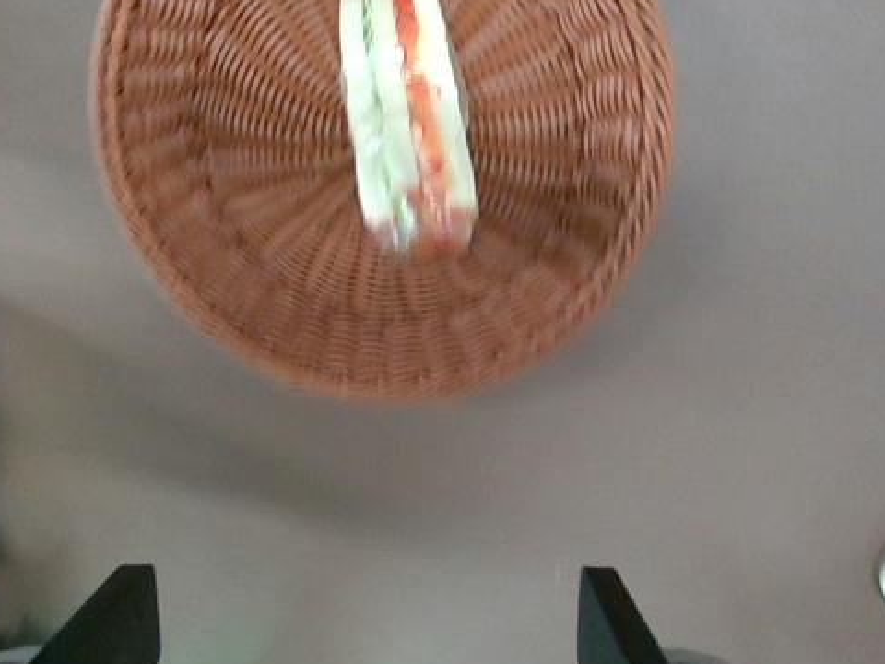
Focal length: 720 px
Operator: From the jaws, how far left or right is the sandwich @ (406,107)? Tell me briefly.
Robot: Maybe 0.4cm right.
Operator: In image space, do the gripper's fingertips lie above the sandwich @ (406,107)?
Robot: No.
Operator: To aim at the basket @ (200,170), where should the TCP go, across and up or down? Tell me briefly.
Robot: Shift it 11.9cm left and 11.1cm up.
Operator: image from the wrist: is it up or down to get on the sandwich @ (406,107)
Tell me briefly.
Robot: Needs to go up.
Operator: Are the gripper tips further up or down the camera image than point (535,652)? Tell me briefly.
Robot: The gripper tips are further up in the camera image.
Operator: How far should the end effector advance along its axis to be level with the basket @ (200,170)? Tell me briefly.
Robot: It's 27.5cm.
